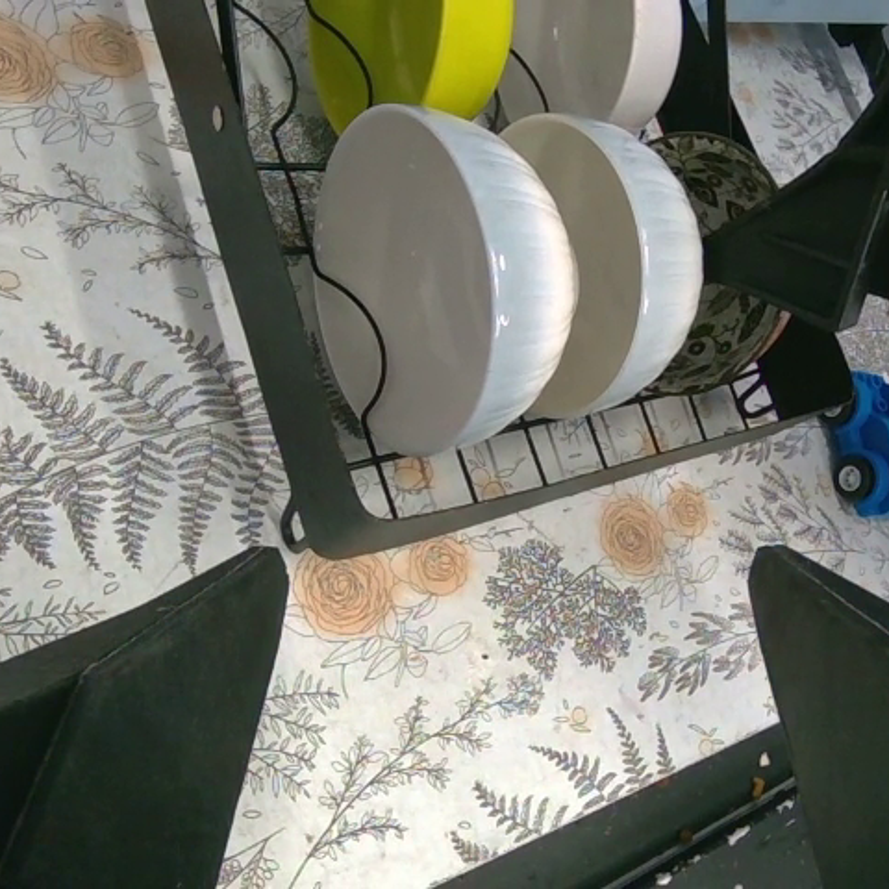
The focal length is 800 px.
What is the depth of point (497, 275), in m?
0.23
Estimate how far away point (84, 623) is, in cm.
25.5
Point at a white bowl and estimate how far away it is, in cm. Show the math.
Location: (615, 189)
Opposite edges: (595, 121), (621, 401)
Span in the image = √((621 − 595)² + (401 − 121)²) = 281 px
True span ≈ 10.1 cm
Depth = focal length × true span / span in the image = 800 × 10.1 / 281 = 28.8 cm
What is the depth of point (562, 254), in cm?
25.3
